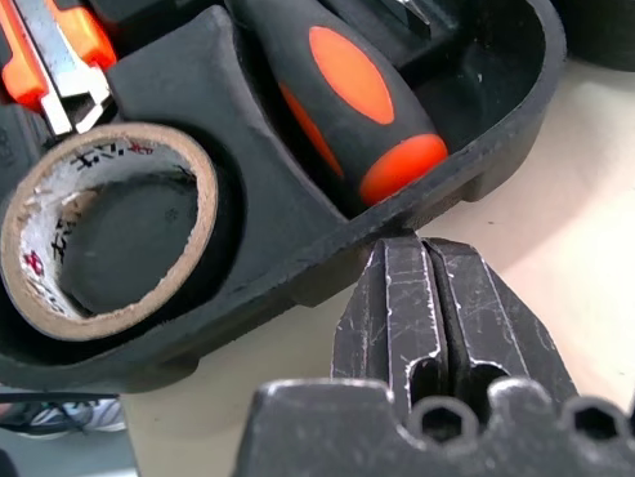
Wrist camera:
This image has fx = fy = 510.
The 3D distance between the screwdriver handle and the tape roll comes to 7 cm.
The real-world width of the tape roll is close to 5 cm.
